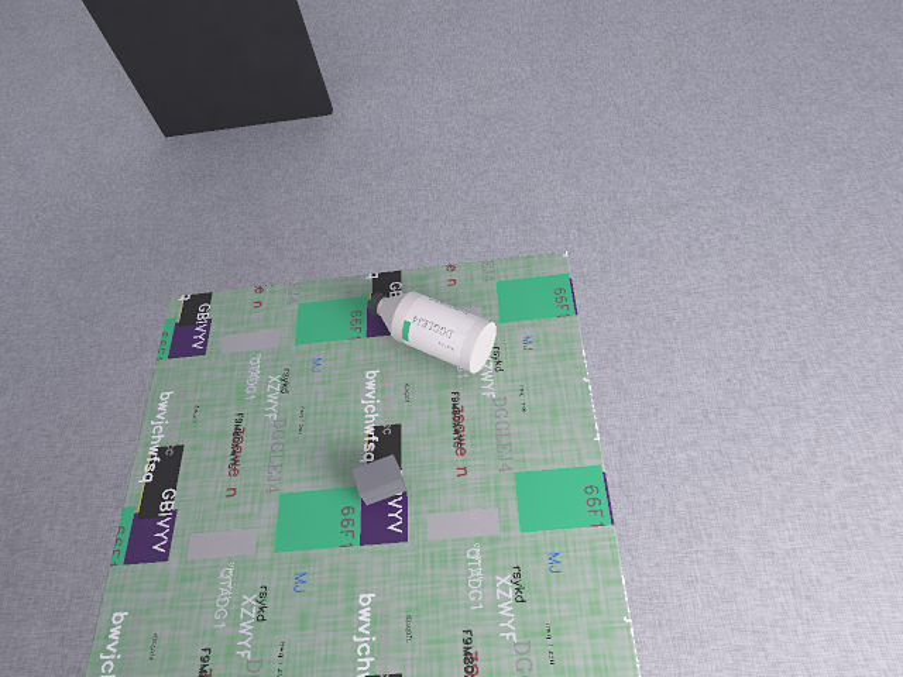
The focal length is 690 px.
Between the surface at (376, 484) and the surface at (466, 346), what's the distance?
7.7 inches
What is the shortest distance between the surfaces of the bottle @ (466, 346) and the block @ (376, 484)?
5.5 inches
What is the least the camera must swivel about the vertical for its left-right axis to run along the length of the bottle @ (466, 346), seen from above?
30°
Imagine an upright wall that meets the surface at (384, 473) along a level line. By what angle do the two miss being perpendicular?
0°
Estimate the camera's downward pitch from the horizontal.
56°
